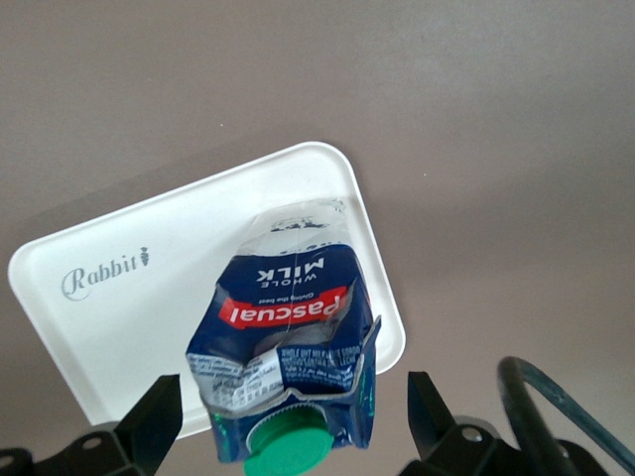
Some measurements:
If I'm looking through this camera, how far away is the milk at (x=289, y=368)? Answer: Roughly 134 millimeters from the viewpoint.
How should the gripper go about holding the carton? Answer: Grip it gently by its sides and keep it level, since squeezing hard could crush it.
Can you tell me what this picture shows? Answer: A blue Pascual whole milk carton with a green cap rests on a white tray marked "Rabbit", with black gripper fingers reaching in from the bottom of the view.
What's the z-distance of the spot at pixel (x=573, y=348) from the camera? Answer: I'd estimate 367 millimeters.
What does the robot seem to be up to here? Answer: Probably picking up or placing a carton.
